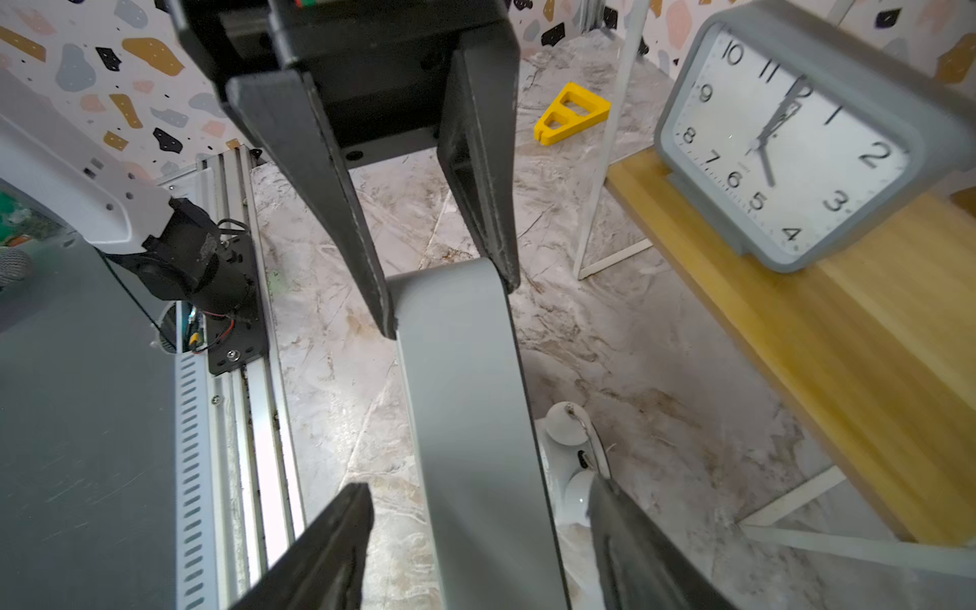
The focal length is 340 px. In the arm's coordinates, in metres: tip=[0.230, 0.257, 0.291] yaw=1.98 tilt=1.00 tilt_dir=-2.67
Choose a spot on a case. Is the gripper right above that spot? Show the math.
Case: at (464, 402)
Going straight down, the gripper lands at: (488, 501)
Error right in the image ≈ -0.008 m
Error up in the image ≈ 0.027 m
Image right, in the arm's axes = (cos(yaw), sin(yaw)) = (cos(1.98), sin(1.98)) = (-0.398, 0.917)
Image up, in the arm's axes = (-sin(yaw), cos(yaw)) = (-0.917, -0.398)
Move = error right × image right + error up × image up = -0.008 × (-0.398, 0.917) + 0.027 × (-0.917, -0.398) = (-0.022, -0.018) m
Goal = tip + move = (0.230, 0.257) + (-0.022, -0.018) = (0.208, 0.239) m
Distance to move = √((-0.022)² + (-0.018)²) = 0.028 m
Lined up (within 0.02 m)? 0.028 ≥ 0.02, so no
